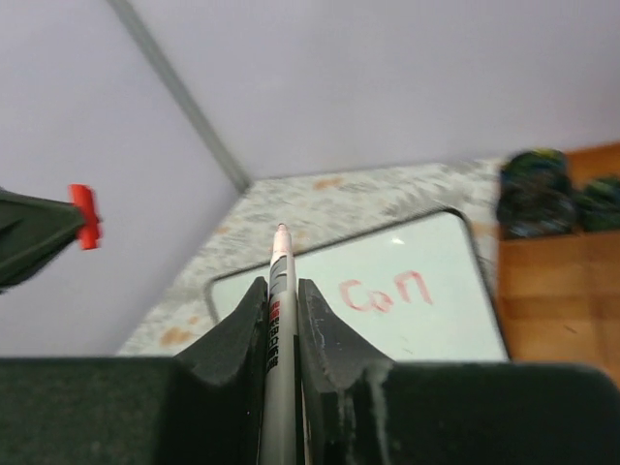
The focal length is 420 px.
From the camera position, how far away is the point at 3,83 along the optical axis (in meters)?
0.698

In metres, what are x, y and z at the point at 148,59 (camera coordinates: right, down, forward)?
(-0.359, -0.384, 0.911)

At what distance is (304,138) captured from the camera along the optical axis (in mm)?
913

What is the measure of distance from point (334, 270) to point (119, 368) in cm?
40.7

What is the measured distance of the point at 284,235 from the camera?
18.3 centimetres

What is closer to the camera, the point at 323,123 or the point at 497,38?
the point at 497,38

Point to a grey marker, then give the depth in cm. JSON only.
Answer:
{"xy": [279, 320], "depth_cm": 12.0}

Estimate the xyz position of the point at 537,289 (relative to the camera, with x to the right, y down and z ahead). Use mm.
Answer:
(271, 68, 513)

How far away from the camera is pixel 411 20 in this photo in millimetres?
640

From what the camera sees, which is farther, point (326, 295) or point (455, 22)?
point (455, 22)

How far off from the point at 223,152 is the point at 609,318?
86.2 cm

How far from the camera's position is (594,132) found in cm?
64.0

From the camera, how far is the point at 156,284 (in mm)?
930

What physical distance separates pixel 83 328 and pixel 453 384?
91.5 cm

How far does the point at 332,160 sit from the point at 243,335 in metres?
0.856

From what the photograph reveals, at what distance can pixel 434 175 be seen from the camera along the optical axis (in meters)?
0.775

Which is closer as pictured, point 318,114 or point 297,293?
point 297,293

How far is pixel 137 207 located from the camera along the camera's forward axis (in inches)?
35.21
